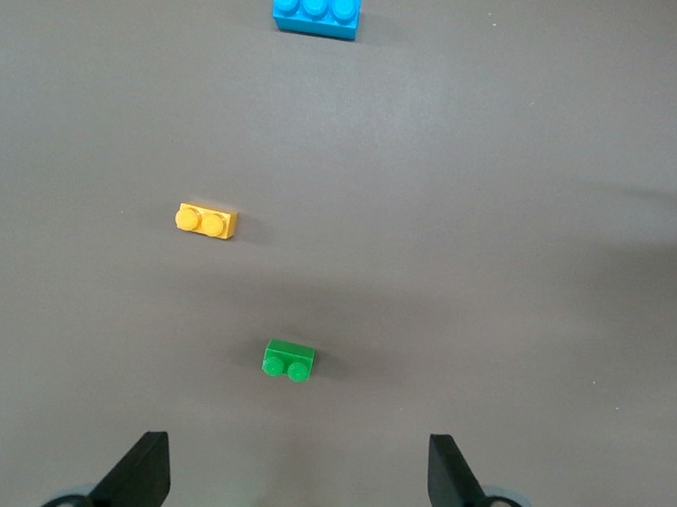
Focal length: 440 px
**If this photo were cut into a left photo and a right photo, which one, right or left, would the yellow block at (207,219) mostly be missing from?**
right

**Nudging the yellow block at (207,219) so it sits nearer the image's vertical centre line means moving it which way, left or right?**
right

